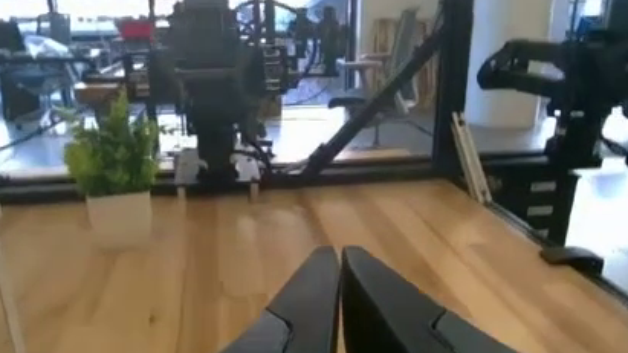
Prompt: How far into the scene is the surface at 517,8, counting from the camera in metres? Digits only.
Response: 3.988

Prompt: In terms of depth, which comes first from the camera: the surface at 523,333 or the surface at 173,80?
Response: surface at 523,333

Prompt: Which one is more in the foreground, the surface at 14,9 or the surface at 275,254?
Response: surface at 275,254

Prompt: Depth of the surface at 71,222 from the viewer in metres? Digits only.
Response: 0.637

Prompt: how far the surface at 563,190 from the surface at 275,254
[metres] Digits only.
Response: 0.551

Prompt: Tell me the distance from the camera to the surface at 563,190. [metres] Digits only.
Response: 0.845

